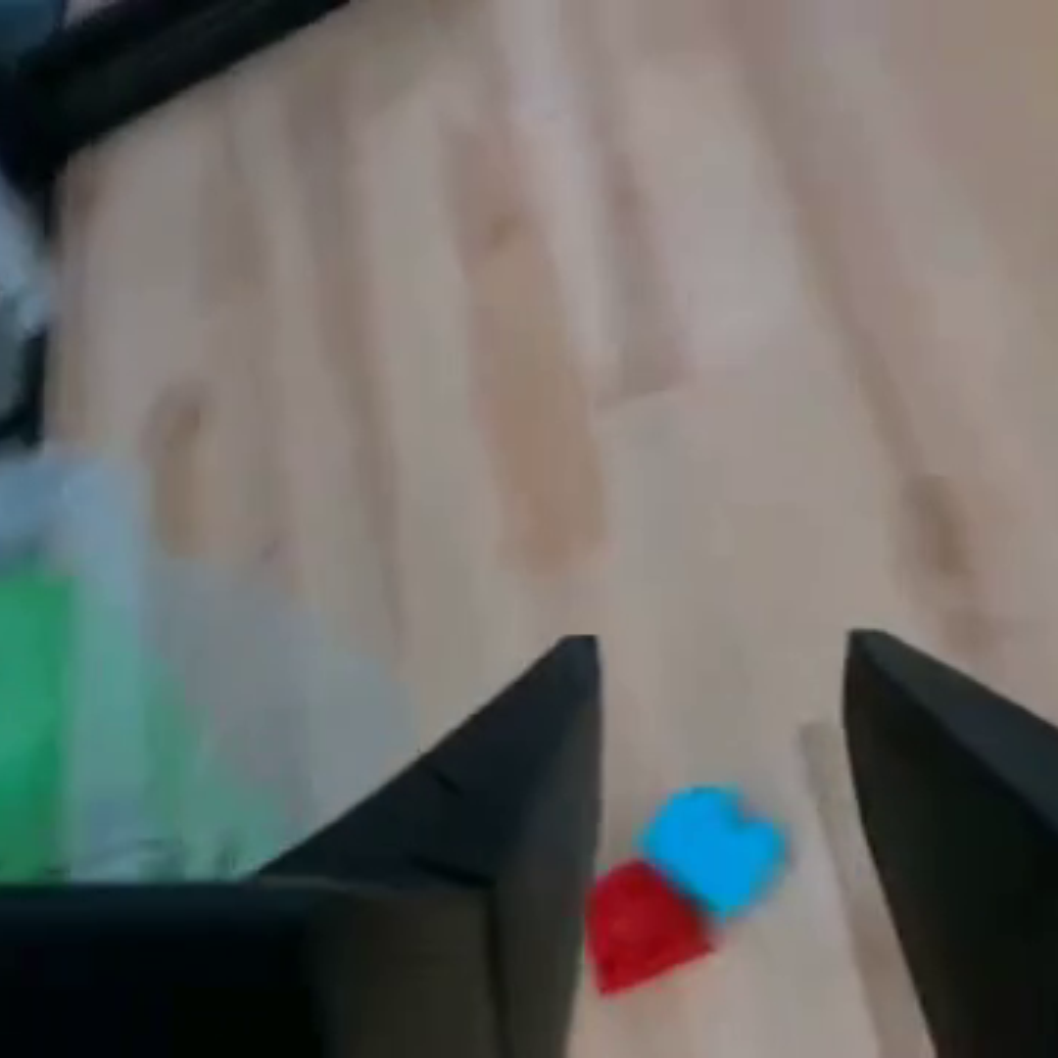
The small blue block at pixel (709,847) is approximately 35 mm in width.
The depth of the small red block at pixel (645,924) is 273 mm.
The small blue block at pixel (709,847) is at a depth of 262 mm.
